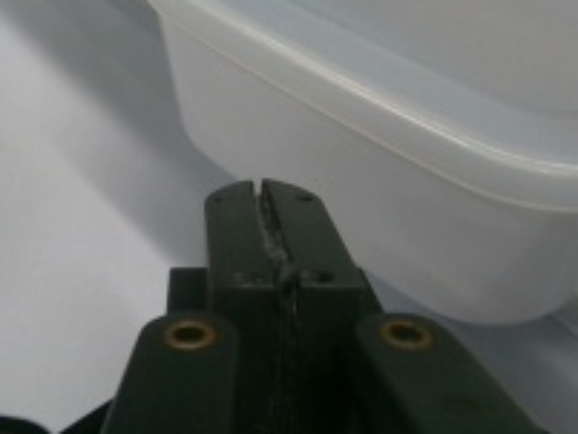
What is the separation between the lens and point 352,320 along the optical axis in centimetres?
7.8

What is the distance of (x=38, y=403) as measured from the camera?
157 millimetres

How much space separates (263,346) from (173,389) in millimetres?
19

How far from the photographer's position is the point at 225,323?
0.072 metres

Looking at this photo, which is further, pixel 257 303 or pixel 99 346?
pixel 99 346

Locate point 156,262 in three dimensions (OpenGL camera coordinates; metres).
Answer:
(-0.039, -0.014, -0.182)

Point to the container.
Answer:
(490, 99)

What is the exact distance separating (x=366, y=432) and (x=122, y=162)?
153 millimetres

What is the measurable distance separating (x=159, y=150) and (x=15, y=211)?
0.167ft

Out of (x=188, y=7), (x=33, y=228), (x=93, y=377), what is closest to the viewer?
(x=188, y=7)

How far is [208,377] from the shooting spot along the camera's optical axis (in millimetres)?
64

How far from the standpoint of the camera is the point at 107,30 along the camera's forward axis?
243mm

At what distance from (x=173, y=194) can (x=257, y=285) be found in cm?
12.4

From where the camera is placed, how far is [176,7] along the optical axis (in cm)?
13.6

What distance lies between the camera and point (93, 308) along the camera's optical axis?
173mm

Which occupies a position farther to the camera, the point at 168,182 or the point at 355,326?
the point at 168,182

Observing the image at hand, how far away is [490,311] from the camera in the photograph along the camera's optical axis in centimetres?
16.1

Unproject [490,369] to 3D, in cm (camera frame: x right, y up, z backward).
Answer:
(5.0, -3.8, -16.7)
